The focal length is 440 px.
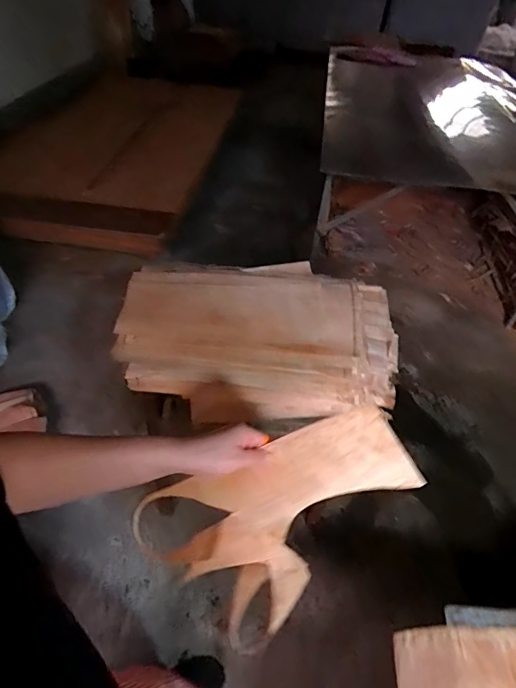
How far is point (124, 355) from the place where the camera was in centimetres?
100.9

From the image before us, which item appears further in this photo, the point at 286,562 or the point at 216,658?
the point at 216,658

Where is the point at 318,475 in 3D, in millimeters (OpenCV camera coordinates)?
(76, 167, 557)

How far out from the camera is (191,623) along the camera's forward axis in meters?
1.280

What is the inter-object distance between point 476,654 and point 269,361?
0.634 metres

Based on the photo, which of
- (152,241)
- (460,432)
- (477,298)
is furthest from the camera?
(152,241)

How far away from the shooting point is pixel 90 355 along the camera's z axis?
2.123 metres

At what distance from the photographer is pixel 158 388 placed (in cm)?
100.9

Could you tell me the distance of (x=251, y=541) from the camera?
1.988ft

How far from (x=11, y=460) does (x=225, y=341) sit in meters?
0.633

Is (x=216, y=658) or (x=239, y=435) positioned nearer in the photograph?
(x=239, y=435)

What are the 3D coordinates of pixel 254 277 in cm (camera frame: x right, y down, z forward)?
(-0.9, -18.6, 123.8)

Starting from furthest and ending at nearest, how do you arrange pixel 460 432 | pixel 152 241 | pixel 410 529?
pixel 152 241, pixel 460 432, pixel 410 529

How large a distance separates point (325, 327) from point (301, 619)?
2.987 feet

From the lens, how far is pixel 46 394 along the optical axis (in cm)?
184.3

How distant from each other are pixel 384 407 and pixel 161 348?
0.535 meters

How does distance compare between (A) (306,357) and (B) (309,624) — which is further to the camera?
(B) (309,624)

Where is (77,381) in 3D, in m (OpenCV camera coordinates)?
(-0.876, 0.182, 2.136)

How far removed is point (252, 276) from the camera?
49.29 inches

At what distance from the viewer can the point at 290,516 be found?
590 mm

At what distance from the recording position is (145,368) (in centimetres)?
100.1

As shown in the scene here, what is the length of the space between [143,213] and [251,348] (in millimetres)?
1826

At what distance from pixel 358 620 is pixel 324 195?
1.609 metres
